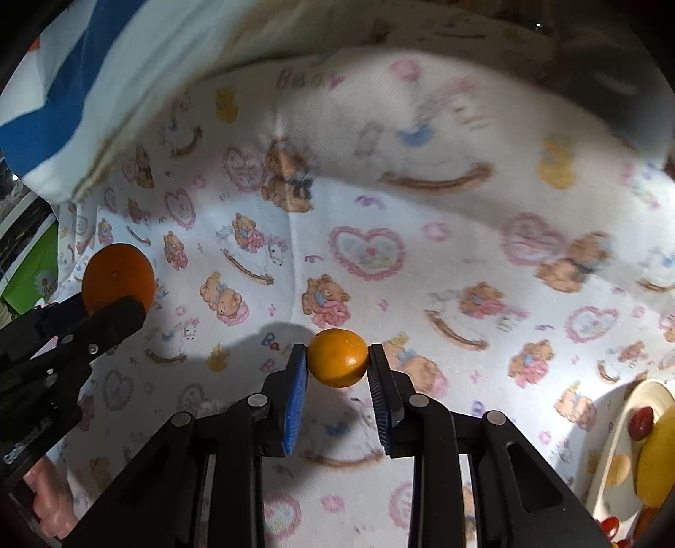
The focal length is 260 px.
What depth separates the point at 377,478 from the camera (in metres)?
0.100

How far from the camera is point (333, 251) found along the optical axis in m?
0.127

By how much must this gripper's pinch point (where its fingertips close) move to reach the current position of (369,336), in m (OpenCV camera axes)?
(0.018, -0.006, 0.018)

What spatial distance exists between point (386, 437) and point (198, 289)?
17.0 cm

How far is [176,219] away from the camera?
15.9 cm

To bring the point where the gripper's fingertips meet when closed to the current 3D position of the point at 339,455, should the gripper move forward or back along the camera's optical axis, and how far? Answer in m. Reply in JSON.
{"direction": "back", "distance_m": 0.020}

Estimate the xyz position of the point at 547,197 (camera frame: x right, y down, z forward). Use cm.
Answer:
(7.3, -3.0, 6.4)

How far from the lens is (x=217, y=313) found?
0.555 feet

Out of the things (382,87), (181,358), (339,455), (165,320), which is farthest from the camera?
(165,320)

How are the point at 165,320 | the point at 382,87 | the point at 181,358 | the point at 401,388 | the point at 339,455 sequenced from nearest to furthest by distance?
the point at 382,87 < the point at 401,388 < the point at 339,455 < the point at 181,358 < the point at 165,320

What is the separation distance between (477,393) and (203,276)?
204 millimetres

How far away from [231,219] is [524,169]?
0.480 ft

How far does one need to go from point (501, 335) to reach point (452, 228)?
0.072 metres

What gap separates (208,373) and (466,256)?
0.509ft

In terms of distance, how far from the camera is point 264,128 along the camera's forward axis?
0.302ft

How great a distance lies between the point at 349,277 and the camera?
0.135 meters

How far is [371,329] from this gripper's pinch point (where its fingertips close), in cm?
2.7

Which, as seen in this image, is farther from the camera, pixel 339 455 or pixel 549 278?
pixel 339 455

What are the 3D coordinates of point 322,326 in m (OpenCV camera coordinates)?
(-0.009, 0.025, 0.155)

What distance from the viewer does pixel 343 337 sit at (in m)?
0.114

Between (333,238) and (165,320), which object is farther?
(165,320)

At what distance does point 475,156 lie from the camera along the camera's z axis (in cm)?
6.9

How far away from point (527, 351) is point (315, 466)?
0.132m

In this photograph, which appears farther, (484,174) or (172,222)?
(172,222)

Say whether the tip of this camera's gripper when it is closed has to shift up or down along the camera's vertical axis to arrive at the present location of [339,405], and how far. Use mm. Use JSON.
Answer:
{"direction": "down", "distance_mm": 28}

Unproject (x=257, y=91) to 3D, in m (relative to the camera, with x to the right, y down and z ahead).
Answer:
(-0.033, -0.080, 0.081)

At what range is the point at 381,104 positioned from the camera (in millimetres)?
70
